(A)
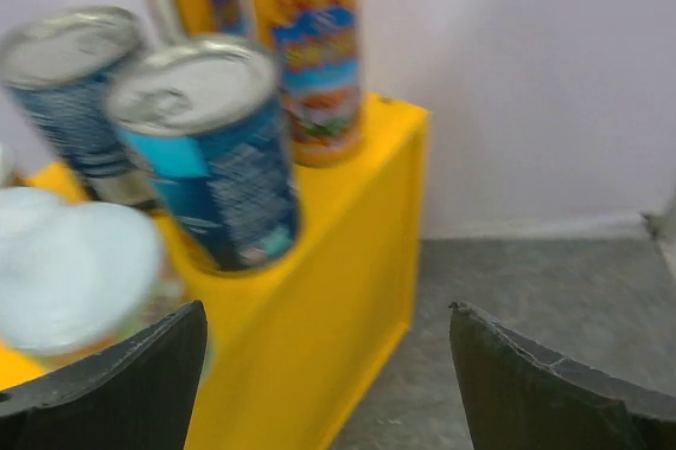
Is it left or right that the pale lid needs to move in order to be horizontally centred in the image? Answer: right
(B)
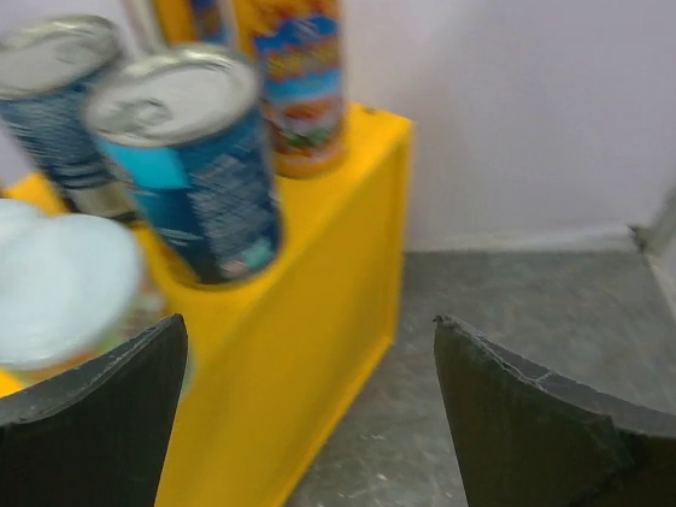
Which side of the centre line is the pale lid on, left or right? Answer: left
